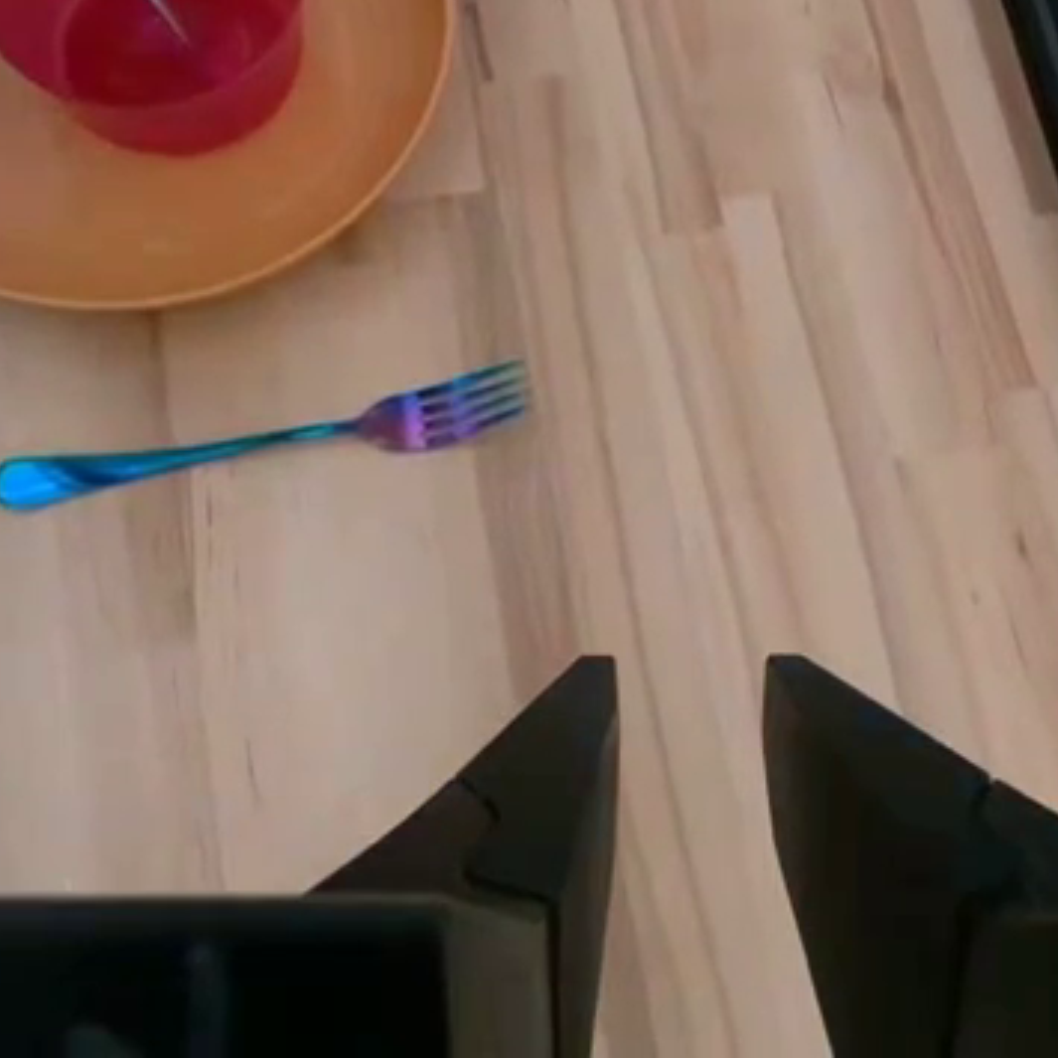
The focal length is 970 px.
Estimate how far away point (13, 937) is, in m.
0.04
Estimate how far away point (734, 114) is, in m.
0.42
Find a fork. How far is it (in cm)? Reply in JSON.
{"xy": [430, 418], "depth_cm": 37.4}
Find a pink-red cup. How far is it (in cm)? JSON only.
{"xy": [174, 93], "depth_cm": 38.8}
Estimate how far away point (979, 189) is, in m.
0.42
